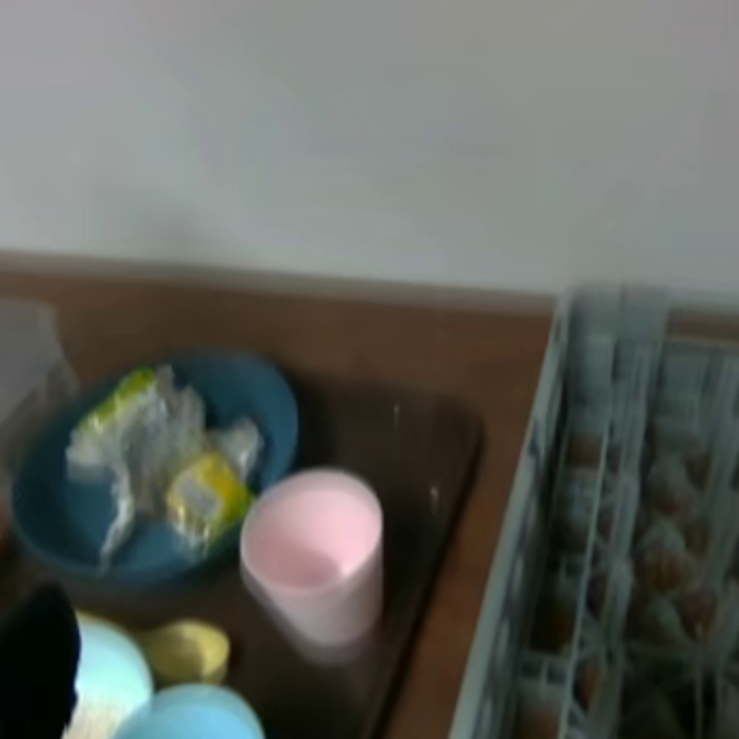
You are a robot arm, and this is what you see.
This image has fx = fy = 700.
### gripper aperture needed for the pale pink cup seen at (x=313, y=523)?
Best guess: 2.9 inches.

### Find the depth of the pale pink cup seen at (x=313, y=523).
Somewhere near 16.1 inches.

